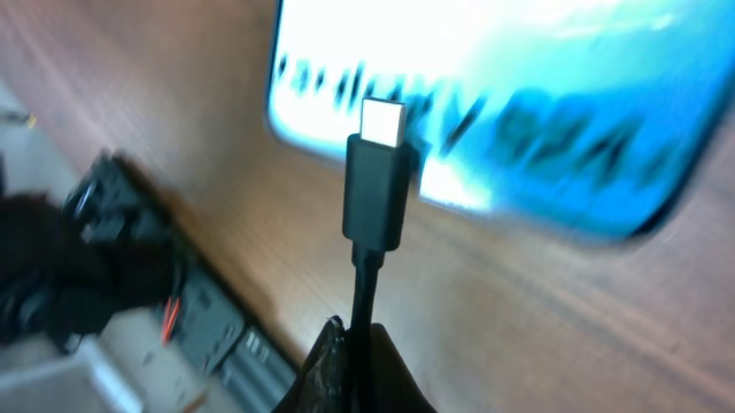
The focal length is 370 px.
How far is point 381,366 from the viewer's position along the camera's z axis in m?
0.07

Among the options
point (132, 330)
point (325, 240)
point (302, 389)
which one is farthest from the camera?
point (132, 330)

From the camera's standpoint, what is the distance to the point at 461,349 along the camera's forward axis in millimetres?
269

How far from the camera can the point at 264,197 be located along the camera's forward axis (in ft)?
1.10

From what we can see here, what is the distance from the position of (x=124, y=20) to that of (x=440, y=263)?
0.43m

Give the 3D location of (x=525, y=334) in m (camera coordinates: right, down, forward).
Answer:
(0.111, 0.090, 0.255)

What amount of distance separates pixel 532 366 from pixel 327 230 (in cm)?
18.0

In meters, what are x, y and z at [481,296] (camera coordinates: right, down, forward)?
(0.084, 0.066, 0.267)

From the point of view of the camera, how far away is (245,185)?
343 mm

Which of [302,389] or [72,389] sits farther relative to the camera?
[72,389]

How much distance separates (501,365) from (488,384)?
0.02m

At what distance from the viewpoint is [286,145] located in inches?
13.05

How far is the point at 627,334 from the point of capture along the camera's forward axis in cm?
23.6

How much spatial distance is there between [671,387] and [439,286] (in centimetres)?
15.1

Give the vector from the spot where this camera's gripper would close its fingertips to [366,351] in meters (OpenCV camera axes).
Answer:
(0.001, -0.003, -0.014)

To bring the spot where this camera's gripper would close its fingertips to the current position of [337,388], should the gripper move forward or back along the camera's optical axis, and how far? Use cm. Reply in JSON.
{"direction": "back", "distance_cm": 3.3}

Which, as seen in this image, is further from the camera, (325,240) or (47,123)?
(47,123)

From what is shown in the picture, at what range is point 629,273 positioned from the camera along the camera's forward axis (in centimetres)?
23.7

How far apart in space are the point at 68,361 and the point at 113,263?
1785 millimetres

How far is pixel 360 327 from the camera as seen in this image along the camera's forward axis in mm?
86

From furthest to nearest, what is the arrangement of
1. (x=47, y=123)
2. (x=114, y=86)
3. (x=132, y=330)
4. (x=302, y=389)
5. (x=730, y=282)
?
(x=132, y=330) > (x=47, y=123) > (x=114, y=86) > (x=730, y=282) > (x=302, y=389)

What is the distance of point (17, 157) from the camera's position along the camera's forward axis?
1.74m

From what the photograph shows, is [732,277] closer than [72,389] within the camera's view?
Yes

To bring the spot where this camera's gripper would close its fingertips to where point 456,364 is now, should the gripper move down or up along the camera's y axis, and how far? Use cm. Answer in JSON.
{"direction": "down", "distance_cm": 8.1}

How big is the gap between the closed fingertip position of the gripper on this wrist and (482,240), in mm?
195

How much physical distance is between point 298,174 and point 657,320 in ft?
0.91

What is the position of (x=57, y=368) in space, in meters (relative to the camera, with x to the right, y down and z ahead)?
(-1.266, 0.680, 1.527)
